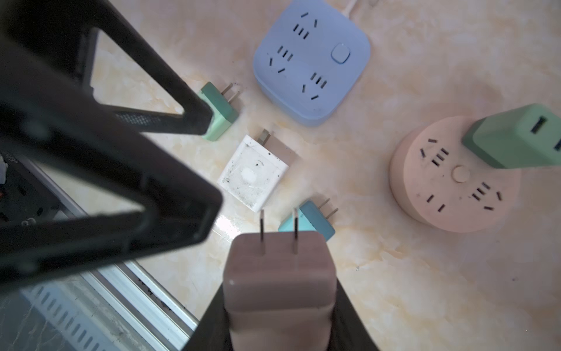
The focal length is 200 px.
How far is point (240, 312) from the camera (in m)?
0.07
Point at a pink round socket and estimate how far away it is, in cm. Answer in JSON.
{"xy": [456, 194], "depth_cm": 18.0}
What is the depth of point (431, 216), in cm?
18.2
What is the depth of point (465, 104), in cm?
20.6
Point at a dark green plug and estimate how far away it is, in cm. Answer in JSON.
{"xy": [503, 142], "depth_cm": 14.7}
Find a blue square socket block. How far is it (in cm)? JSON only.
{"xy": [312, 54], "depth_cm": 19.1}
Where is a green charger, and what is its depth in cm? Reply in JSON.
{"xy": [225, 115], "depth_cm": 20.3}
